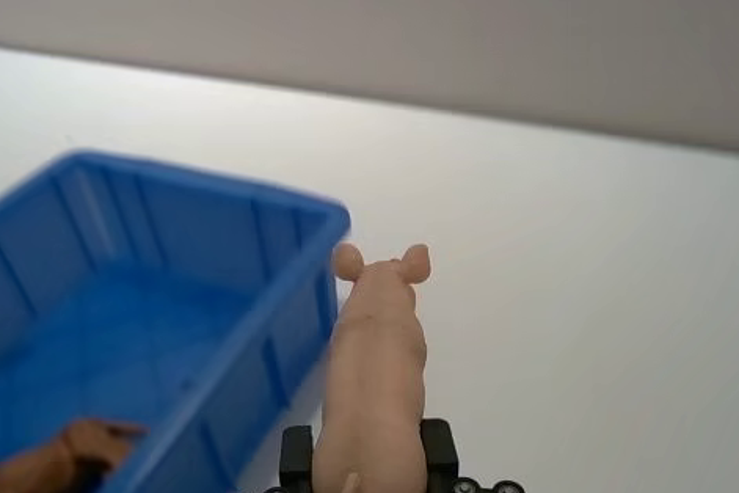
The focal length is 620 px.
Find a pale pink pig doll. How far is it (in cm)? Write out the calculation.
Pixel: (371, 474)
Endpoints: (323, 404), (422, 405)
Apparent size = √((422 − 323)² + (405 − 404)²) = 99 px
Actual size ≈ 2.6 cm
Distance = focal length × actual size / apparent size = 620 × 2.6 / 99 = 16.3 cm
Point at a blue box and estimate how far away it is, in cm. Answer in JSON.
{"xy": [148, 292], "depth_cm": 35.7}
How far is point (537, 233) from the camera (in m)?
0.380
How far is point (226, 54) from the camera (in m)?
0.566
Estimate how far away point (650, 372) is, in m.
0.295
